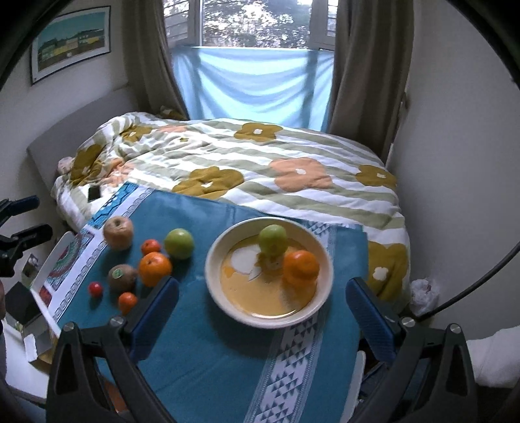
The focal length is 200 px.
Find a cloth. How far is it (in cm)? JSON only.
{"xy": [212, 367], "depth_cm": 21.6}
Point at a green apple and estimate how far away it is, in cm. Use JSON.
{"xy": [179, 244], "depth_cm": 31.1}
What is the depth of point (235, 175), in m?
0.82
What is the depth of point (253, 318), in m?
0.26
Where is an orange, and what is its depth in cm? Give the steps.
Position in the image: (300, 265)
Opposite edges: (282, 268), (319, 268)
Span in pixels = 319 − 282 = 37 px
Physical span ≈ 5.6 cm
Distance from the camera = focal length × physical span / span in pixels = 200 × 5.6 / 37 = 30.3 cm
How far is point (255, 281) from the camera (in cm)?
31.0
